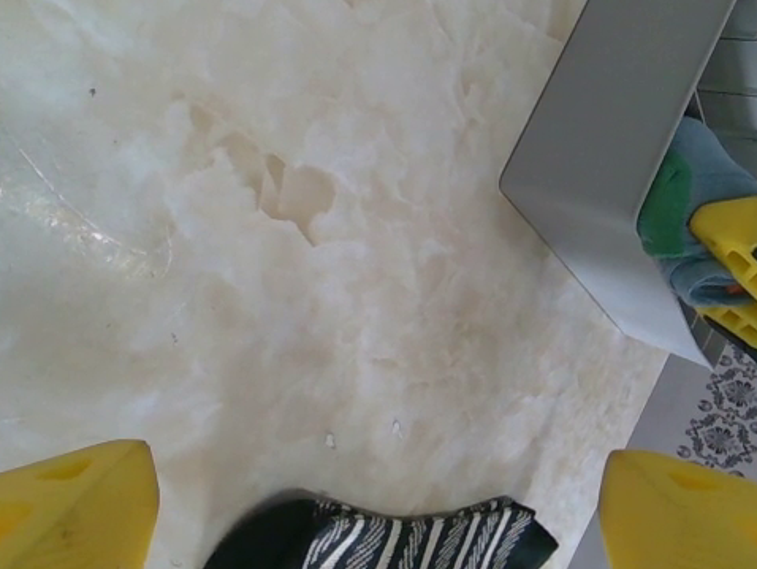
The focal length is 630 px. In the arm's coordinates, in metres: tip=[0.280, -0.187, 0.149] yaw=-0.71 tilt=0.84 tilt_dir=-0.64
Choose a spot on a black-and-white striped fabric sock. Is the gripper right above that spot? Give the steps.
Black-and-white striped fabric sock: pixel (369, 561)
Where the gripper would land: (30, 242)
Error right in the picture ≈ 0.129 m
Error up in the picture ≈ -0.225 m
Picture right, in the arm's axes = (cos(yaw), sin(yaw)) = (cos(-0.71), sin(-0.71)) = (0.758, -0.652)
Picture up, in the arm's axes = (-sin(yaw), cos(yaw)) = (0.652, 0.758)
Move = error right × picture right + error up × picture up = 0.129 × (0.758, -0.652) + (-0.225) × (0.652, 0.758) = (-0.049, -0.255) m
Target = tip + move = (0.280, -0.187) + (-0.049, -0.255) = (0.231, -0.442) m
Distance to move = √((-0.049)² + (-0.255)²) = 0.260 m
Lined up (within 0.02 m)? 0.260 ≥ 0.02, so no
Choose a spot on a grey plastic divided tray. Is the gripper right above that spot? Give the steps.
Grey plastic divided tray: pixel (623, 133)
Where the gripper would land: (30, 242)
Error right in the picture ≈ 0.263 m
Error up in the picture ≈ -0.001 m
Picture right, in the arm's axes = (cos(yaw), sin(yaw)) = (cos(-0.71), sin(-0.71)) = (0.758, -0.652)
Picture up, in the arm's axes = (-sin(yaw), cos(yaw)) = (0.652, 0.758)
Move = error right × picture right + error up × picture up = 0.263 × (0.758, -0.652) + (-0.001) × (0.652, 0.758) = (0.199, -0.172) m
Target = tip + move = (0.280, -0.187) + (0.199, -0.172) = (0.479, -0.359) m
Distance to move = √(0.199² + (-0.172)²) = 0.263 m
Lined up (within 0.02 m)? 0.263 ≥ 0.02, so no
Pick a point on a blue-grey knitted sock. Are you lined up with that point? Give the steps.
Blue-grey knitted sock: pixel (702, 165)
Where the gripper would land: (30, 242)
Error right in the picture ≈ 0.267 m
Error up in the picture ≈ -0.010 m (as if seen from straight overhead; perspective puts the point's pixel above the landing spot)
Picture right, in the arm's axes = (cos(yaw), sin(yaw)) = (cos(-0.71), sin(-0.71)) = (0.758, -0.652)
Picture up, in the arm's axes = (-sin(yaw), cos(yaw)) = (0.652, 0.758)
Move = error right × picture right + error up × picture up = 0.267 × (0.758, -0.652) + (-0.010) × (0.652, 0.758) = (0.196, -0.182) m
Target = tip + move = (0.280, -0.187) + (0.196, -0.182) = (0.476, -0.369) m
Distance to move = √(0.196² + (-0.182)²) = 0.267 m
Lined up (within 0.02 m)? 0.267 ≥ 0.02, so no
